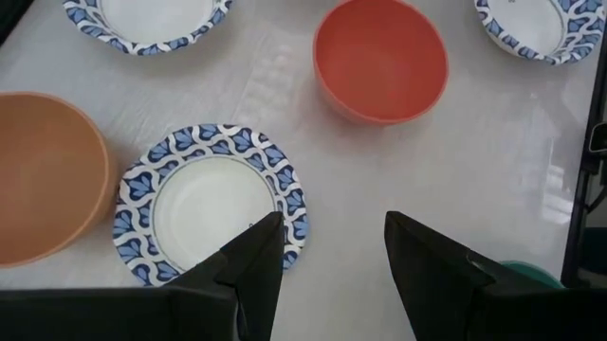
Tell me the distance from the camera to the point at column 426, row 216. (Unit: meters) A rough figure will do. Use a full sentence.
The camera's distance to the point at column 426, row 216 comes out to 0.39 metres.
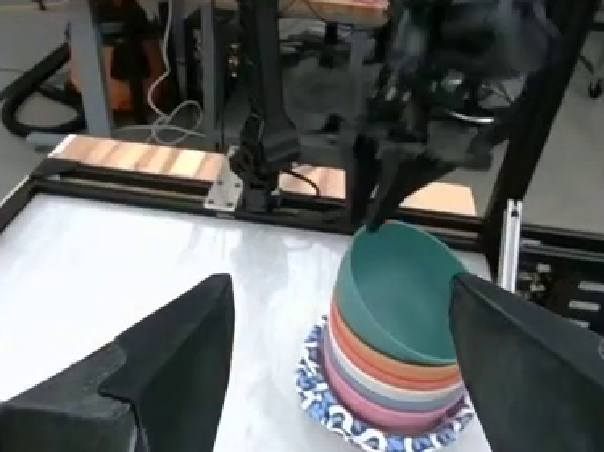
Tell me the distance from the camera to the point at column 498, row 42. (Unit: meters) A rough figure will do. Use a full sentence.
The camera's distance to the point at column 498, row 42 comes out to 0.42 metres.
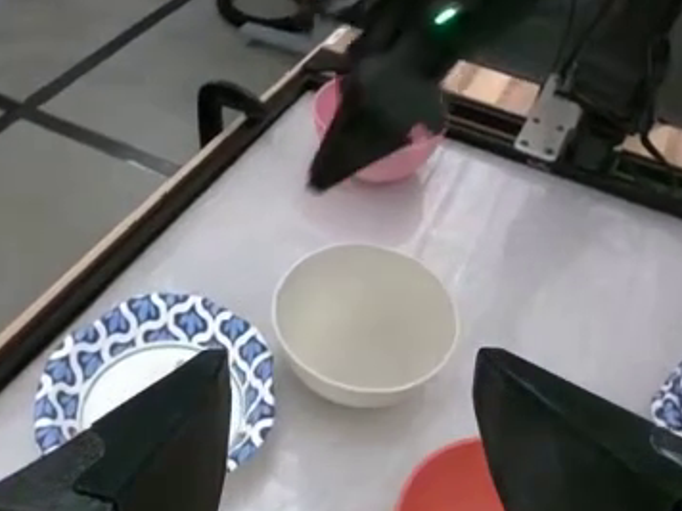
Tell me the distance from the camera to the point at column 148, row 274. (Unit: meters) A rough figure will do. Use a full sentence.
The camera's distance to the point at column 148, row 274 comes out to 0.61 metres.
